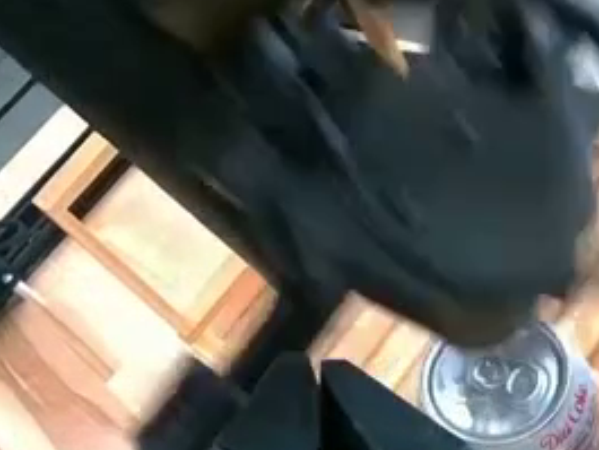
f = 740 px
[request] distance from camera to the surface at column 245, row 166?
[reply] That's 17 centimetres.
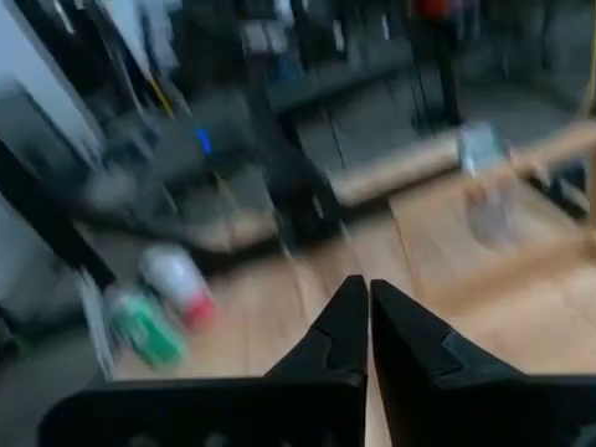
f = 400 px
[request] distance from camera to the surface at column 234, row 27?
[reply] That's 36 centimetres.
